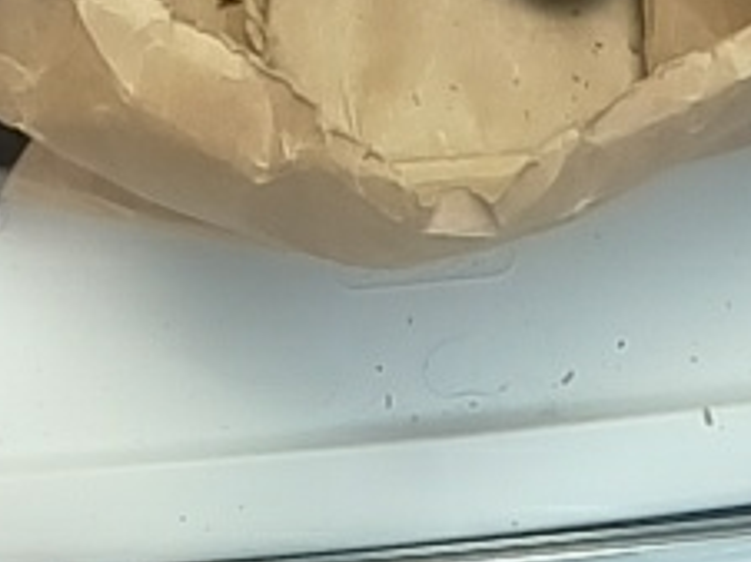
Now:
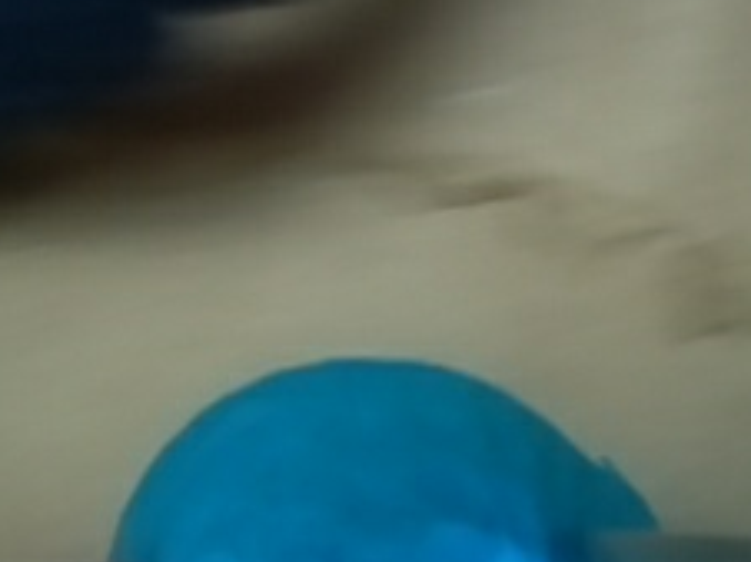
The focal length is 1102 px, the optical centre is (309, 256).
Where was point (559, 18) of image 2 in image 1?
out of view
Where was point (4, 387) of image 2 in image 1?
out of view
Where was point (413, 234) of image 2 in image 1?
out of view
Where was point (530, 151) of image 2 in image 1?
out of view
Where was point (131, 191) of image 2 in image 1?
out of view
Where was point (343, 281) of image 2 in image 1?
out of view
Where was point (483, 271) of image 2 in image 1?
out of view
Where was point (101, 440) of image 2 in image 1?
out of view
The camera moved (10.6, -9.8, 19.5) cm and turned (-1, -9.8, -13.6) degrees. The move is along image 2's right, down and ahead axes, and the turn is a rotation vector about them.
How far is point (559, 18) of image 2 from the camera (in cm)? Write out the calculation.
Match in image 1: out of view, so can't triangulate
Depth ~ 8.6 cm
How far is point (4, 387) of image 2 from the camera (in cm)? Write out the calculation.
Match in image 1: out of view, so can't triangulate
Depth ~ 9.1 cm
